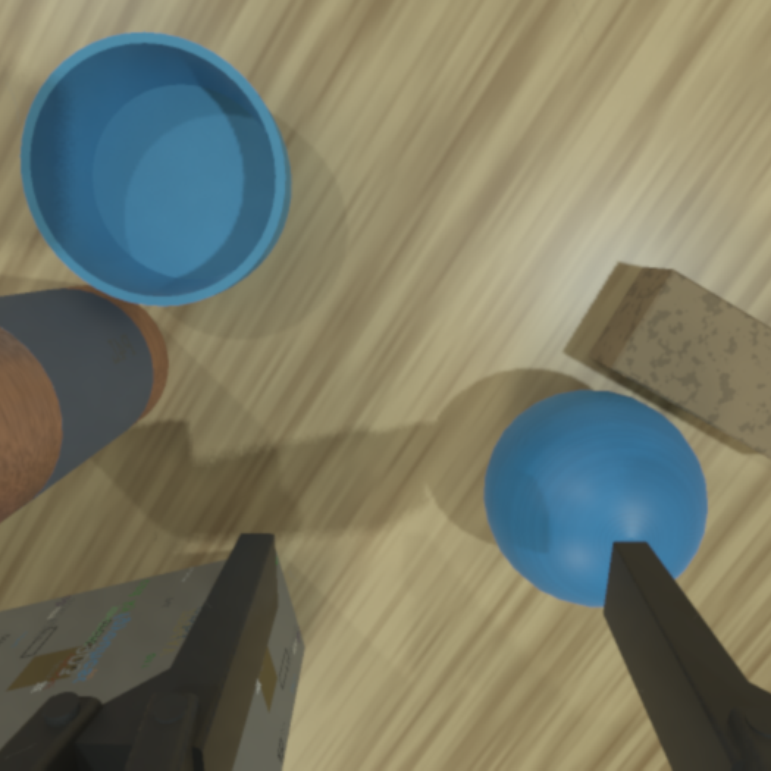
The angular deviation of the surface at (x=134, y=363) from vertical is 0 degrees.
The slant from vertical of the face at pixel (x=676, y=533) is 67 degrees.
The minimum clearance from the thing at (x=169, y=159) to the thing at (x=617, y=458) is 9 cm.
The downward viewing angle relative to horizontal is 77 degrees.
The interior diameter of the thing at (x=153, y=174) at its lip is 6 cm.
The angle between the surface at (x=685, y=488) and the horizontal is 39 degrees.
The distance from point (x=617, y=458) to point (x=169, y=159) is 16 cm.
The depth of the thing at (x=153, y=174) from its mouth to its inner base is 3 cm.
